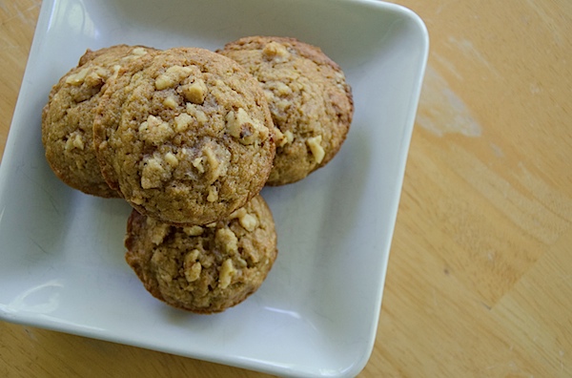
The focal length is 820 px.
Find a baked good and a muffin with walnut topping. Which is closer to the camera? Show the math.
Baked good: pixel (185, 136), depth: about 30.6 cm
Muffin with walnut topping: pixel (203, 258), depth: about 35.2 cm
Depths: 30.6 < 35.2
Closer to the camera: baked good
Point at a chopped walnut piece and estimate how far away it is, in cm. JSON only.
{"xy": [245, 127], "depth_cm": 31.0}
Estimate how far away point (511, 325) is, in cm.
40.8
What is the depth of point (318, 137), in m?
0.356
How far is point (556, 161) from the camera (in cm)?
41.1
